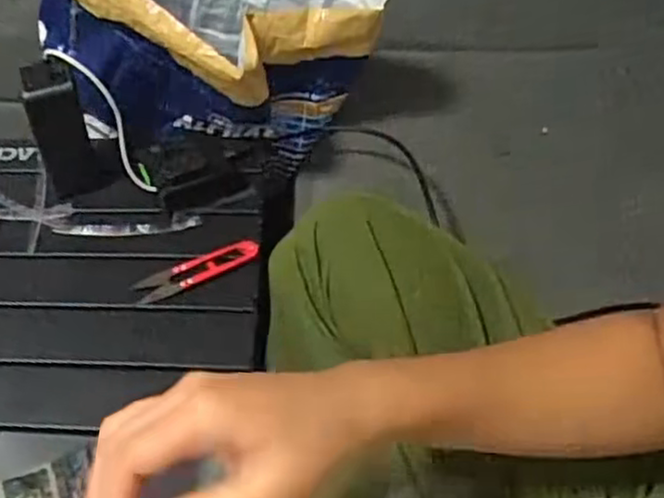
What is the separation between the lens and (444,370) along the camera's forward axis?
14.47 inches

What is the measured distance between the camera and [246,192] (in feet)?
2.358

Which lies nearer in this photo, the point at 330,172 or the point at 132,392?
the point at 132,392

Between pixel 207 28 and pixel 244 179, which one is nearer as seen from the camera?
pixel 244 179

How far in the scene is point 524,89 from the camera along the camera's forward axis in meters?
0.981

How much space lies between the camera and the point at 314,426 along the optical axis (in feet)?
1.005

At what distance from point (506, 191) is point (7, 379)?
0.552 m

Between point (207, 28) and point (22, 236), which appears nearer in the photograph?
point (22, 236)

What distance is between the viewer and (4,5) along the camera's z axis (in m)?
1.030

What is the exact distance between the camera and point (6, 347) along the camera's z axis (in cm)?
57.1

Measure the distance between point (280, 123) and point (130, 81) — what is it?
0.547ft

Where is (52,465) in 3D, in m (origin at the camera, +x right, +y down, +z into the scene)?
(-0.199, 0.153, 0.490)

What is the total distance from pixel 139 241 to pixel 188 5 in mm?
314

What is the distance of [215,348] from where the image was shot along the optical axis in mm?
597

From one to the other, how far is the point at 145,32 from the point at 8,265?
250 millimetres

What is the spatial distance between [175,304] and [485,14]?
2.790 ft

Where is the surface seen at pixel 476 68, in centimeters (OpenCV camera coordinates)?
(18.1, -23.7, 97.7)

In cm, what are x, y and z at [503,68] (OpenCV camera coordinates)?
(21.5, -23.6, 98.1)

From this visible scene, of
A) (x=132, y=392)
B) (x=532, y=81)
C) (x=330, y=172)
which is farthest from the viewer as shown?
(x=532, y=81)

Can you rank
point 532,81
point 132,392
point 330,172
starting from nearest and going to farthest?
point 132,392
point 330,172
point 532,81

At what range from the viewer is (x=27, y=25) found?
3.372 feet

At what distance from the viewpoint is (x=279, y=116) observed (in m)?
0.775
